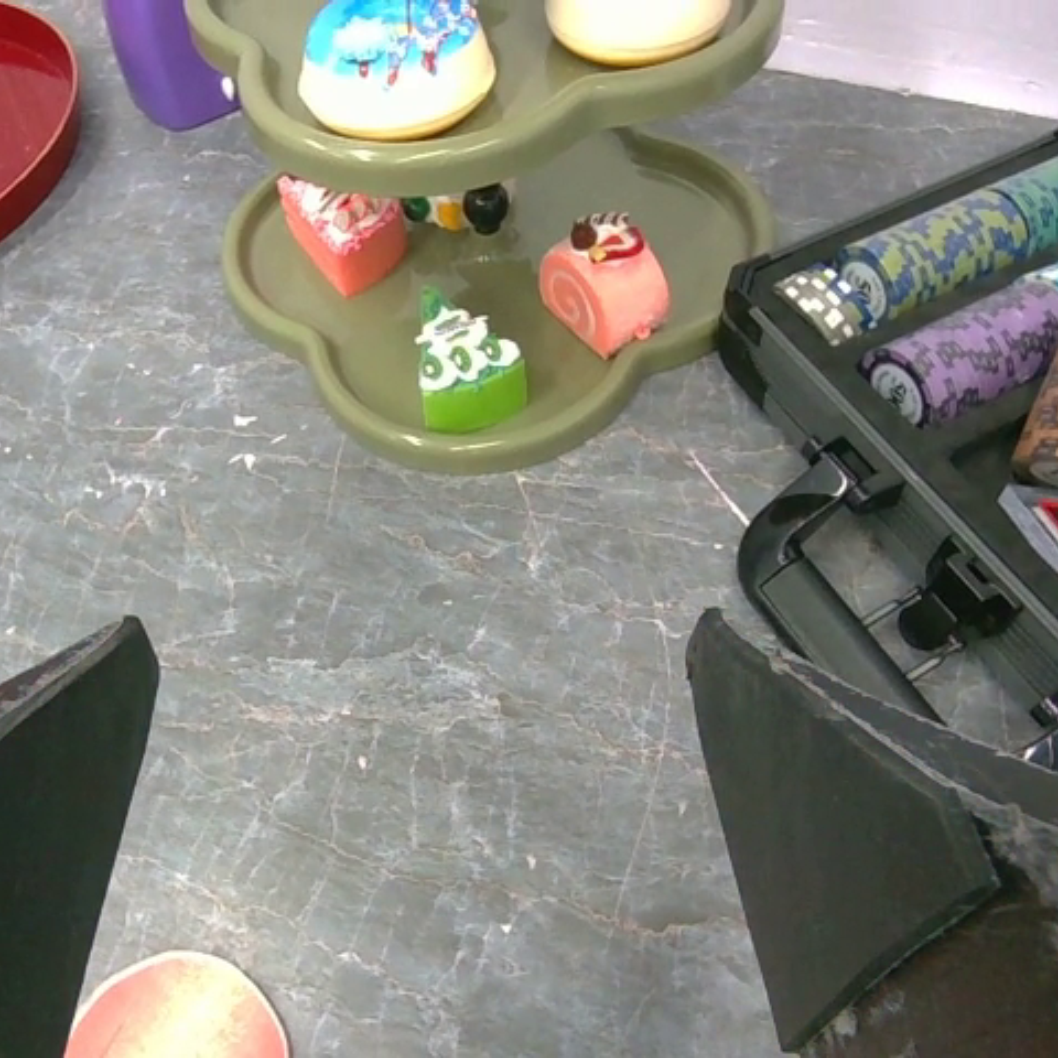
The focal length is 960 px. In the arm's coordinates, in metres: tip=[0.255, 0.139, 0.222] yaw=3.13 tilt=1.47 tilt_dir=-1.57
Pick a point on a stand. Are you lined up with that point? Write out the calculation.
Stand: at (547, 142)
Where the gripper would land if lowered vertically: (490, 920)
Error right in the picture: about 0.036 m
Error up in the picture: about 0.222 m
Picture right, in the arm's axes = (cos(yaw), sin(yaw)) = (cos(3.13), sin(3.13)) = (-1.000, 0.012)
Picture up, in the arm's axes = (-sin(yaw), cos(yaw)) = (-0.012, -1.000)
Move = error right * picture right + error up * picture up = 0.036 * (-1.000, 0.012) + 0.222 * (-0.012, -1.000) = (-0.039, -0.222) m
New position = tip + move = (0.255, 0.139) + (-0.039, -0.222) = (0.216, -0.083) m
Length of the move = sqrt((-0.039)^2 + (-0.222)^2) = 0.225 m
Lined up (within 0.02 m)? 0.225 >= 0.02, so no
